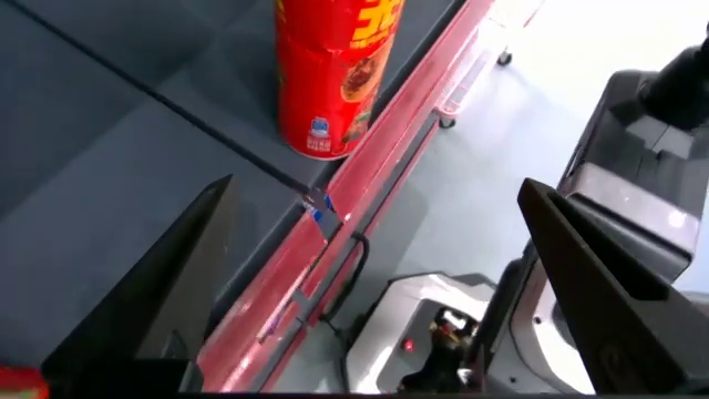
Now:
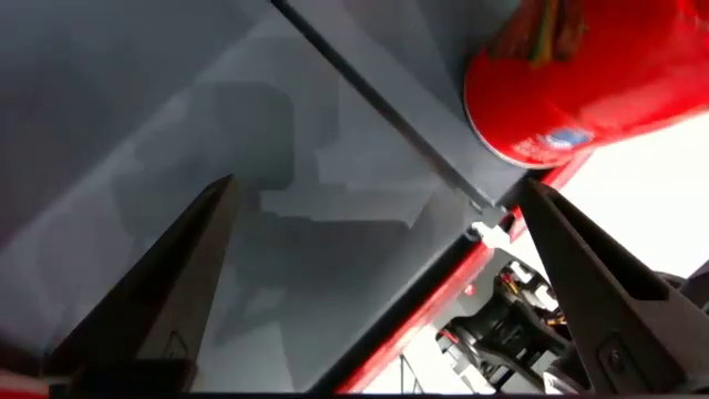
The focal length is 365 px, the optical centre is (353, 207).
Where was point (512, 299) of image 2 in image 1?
[452, 347]
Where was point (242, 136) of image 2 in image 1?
[133, 163]
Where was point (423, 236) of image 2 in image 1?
[266, 205]
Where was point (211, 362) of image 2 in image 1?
hidden
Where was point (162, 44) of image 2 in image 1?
[73, 116]
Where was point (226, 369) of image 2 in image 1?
hidden
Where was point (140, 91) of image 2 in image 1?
[56, 145]
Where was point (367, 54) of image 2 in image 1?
[215, 106]
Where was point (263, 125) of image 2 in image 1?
[147, 155]
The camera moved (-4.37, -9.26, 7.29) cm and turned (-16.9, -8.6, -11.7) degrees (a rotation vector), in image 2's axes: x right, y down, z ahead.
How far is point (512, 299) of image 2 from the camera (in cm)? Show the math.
Same point in image 1: (452, 347)
Lens distortion: small
Corrected for the turn = (452, 347) rotated by (16.9, 8.6, 11.7) degrees = (484, 259)
Parallax in y = 259 - 299 = -40 px
Pixels from centre = 259 - 207 = 52 px
Depth = (focal length * move down - pixels from centre * move ahead) / parallax = (365 * (-9.26) - 52 * 7.29) / (-40) = (-3379.9 - 379.08) / (-40) = -3758.98 / (-40) = 94.0 cm
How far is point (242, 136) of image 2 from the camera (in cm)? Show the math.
Same point in image 1: (133, 163)
Lens distortion: small
Corrected for the turn = (133, 163) rotated by (16.9, 8.6, 11.7) degrees = (209, 14)
Parallax in y = 14 - 136 = -122 px
Pixels from centre = 14 - 207 = -193 px
Depth = (focal length * move down - pixels from centre * move ahead) / parallax = (365 * (-9.26) - (-193) * 7.29) / (-122) = (-3379.9 - (-1406.97)) / (-122) = -1972.93 / (-122) = 16.2 cm
